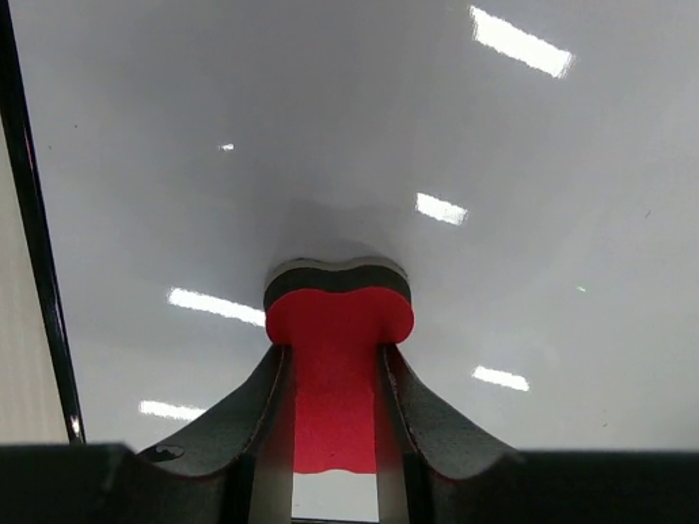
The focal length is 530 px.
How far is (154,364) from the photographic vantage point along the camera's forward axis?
0.549 ft

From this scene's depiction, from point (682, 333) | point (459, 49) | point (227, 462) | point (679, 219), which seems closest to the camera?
point (227, 462)

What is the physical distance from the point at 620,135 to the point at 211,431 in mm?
111

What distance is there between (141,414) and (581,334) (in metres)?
0.15

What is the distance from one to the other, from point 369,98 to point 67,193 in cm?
7.9

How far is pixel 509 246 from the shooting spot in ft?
0.47

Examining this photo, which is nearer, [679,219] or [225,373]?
[679,219]

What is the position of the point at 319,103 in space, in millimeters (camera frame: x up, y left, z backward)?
(35, 7, -121)

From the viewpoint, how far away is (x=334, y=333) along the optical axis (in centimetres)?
13.9

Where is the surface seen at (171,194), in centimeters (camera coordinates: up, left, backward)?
(1.7, 4.5, -13.3)

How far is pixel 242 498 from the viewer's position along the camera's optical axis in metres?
0.07

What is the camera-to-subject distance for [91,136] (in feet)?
0.41

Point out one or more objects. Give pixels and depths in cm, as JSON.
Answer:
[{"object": "glossy board", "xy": [474, 132], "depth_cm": 12.6}, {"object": "eraser", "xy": [339, 341], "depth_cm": 14.0}]

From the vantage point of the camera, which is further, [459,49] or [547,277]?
[547,277]

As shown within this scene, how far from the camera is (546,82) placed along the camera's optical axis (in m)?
0.12

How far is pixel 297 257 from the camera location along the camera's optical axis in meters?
0.14

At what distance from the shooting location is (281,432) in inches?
4.03

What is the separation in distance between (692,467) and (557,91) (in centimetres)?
10.4
